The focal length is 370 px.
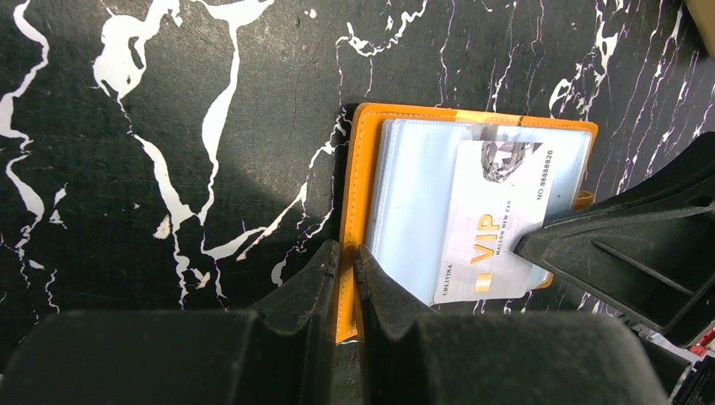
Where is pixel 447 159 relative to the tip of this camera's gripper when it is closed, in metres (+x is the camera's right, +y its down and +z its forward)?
(0.043, -0.038, 0.006)

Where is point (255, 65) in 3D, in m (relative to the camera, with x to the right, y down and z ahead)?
(-0.029, -0.044, 0.113)

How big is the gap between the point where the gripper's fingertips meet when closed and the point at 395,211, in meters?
0.026

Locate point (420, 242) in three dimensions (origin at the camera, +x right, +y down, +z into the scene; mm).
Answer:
(31, 16, 164)

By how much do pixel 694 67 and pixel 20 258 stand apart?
459 millimetres

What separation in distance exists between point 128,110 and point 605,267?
21.5cm

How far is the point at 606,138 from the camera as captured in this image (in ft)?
0.854

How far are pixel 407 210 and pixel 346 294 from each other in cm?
4.5

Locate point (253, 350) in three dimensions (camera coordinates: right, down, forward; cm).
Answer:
(-1.1, 1.6, 4.0)

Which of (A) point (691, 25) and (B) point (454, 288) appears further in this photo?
(A) point (691, 25)

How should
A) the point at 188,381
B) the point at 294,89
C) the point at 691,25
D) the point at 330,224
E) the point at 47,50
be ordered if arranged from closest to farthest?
the point at 188,381 < the point at 47,50 < the point at 294,89 < the point at 330,224 < the point at 691,25

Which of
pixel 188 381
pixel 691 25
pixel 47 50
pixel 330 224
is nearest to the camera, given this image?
pixel 188 381

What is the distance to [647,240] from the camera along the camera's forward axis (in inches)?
6.94

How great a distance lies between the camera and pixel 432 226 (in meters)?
0.164

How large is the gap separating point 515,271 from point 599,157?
133mm

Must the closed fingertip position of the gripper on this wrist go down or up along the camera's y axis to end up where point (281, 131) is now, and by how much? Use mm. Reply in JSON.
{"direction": "up", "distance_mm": 43}

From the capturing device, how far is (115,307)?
11.1cm

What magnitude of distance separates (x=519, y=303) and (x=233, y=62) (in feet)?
0.821

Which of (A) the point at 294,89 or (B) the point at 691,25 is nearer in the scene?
(A) the point at 294,89

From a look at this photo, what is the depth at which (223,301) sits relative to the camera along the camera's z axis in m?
0.131

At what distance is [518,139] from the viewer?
0.173 m

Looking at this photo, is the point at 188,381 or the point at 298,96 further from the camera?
the point at 298,96

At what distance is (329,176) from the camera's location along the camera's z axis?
14.0cm

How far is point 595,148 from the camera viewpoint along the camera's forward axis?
0.835 feet

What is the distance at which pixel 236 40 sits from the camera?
0.107m

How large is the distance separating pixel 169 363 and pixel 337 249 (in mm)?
113

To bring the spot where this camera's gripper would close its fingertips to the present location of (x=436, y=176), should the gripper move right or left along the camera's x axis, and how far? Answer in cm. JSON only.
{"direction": "right", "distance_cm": 3.9}
